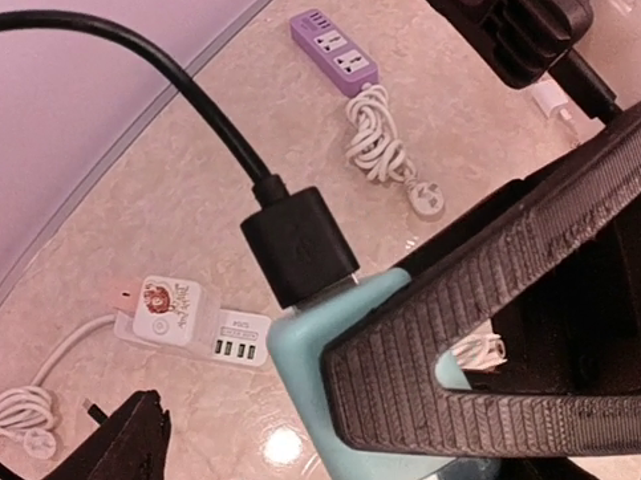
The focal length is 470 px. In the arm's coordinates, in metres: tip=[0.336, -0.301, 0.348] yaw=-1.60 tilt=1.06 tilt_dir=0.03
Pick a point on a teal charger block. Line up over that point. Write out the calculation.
Teal charger block: pixel (362, 475)
Where the gripper would land: (309, 412)
Error right in the image ~ 0.010 m
Error up in the image ~ -0.014 m
Image right, in the arm's axes = (cos(yaw), sin(yaw)) = (cos(-1.60), sin(-1.60)) = (-0.029, -1.000)
Image up, in the arm's axes = (-sin(yaw), cos(yaw)) = (1.000, -0.029)
Move = error right * image right + error up * image up = 0.010 * (-0.029, -1.000) + (-0.014) * (1.000, -0.029) = (-0.014, -0.010) m
Goal = tip + move = (0.336, -0.301) + (-0.014, -0.010) = (0.322, -0.311) m
Distance to move = sqrt((-0.014)**2 + (-0.010)**2) = 0.017 m
Lined up before moving (within 0.02 m)? 0.017 < 0.02, so yes
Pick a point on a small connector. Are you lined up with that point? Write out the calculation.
Small connector: pixel (297, 243)
Where the gripper would land: (309, 412)
Error right in the image ~ 0.002 m
Error up in the image ~ 0.023 m
Image right, in the arm's axes = (cos(yaw), sin(yaw)) = (cos(-1.60), sin(-1.60)) = (-0.029, -1.000)
Image up, in the arm's axes = (-sin(yaw), cos(yaw)) = (1.000, -0.029)
Move = error right * image right + error up * image up = 0.002 * (-0.029, -1.000) + 0.023 * (1.000, -0.029) = (0.023, -0.003) m
Goal = tip + move = (0.336, -0.301) + (0.023, -0.003) = (0.359, -0.304) m
Distance to move = sqrt(0.023**2 + (-0.003)**2) = 0.023 m
Lined up (within 0.02 m)? 0.023 >= 0.02, so no
